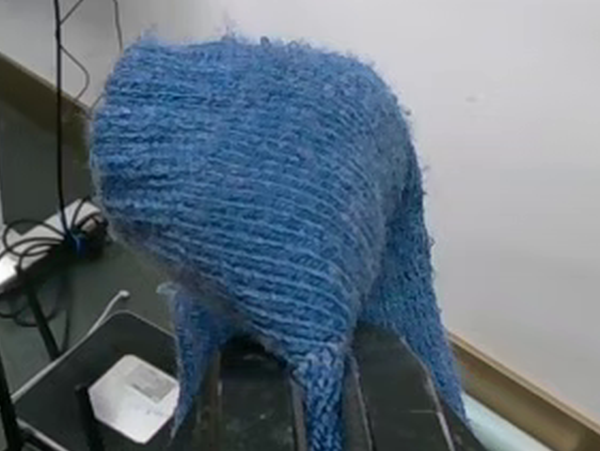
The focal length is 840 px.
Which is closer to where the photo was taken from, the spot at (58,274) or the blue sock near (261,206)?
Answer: The blue sock near (261,206).
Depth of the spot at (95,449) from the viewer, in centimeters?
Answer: About 90.8 cm.
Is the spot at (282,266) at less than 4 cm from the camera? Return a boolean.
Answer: False
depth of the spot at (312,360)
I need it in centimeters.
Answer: About 8.0 cm.
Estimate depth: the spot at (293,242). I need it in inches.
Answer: About 3.3 in.
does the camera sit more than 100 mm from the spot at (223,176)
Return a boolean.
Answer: False
